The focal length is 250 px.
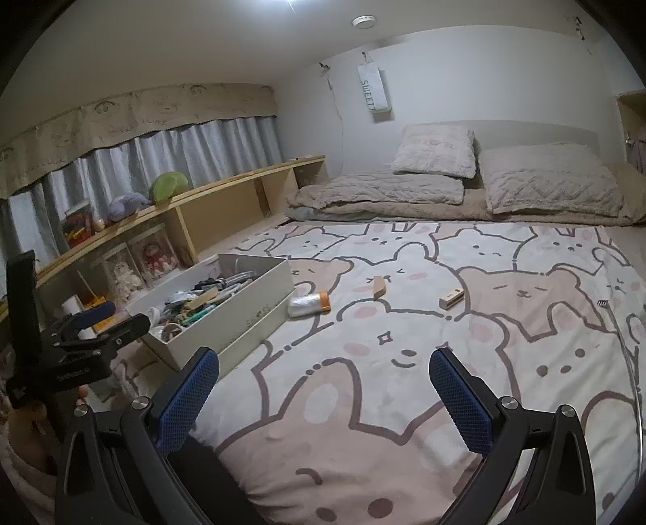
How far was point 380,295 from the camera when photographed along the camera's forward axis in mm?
515

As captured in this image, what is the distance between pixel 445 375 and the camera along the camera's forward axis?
0.302ft

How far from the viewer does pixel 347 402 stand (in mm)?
291

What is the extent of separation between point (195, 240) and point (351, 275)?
2.769 feet

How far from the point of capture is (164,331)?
32.1 centimetres

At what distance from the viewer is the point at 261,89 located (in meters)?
1.30

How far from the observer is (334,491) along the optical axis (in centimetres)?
18.3

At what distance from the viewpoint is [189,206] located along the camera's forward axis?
1.04 m

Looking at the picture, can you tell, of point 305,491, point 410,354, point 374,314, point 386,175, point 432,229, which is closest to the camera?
point 305,491

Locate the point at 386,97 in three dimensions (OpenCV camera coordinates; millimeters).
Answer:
(316, -940, 1024)

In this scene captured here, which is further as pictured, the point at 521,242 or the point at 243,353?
the point at 521,242

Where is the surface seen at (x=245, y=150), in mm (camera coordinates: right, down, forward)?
(-485, -777, 1319)

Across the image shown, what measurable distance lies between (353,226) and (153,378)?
83.6cm

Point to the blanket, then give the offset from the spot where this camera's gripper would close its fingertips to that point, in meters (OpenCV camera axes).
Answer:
[363, 424], offset (0.044, 0.134, 0.123)

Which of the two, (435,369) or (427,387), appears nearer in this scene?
(435,369)

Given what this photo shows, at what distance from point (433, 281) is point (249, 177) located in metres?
0.91

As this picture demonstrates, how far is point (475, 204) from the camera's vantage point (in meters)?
0.79

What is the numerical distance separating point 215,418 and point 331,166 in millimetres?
1521
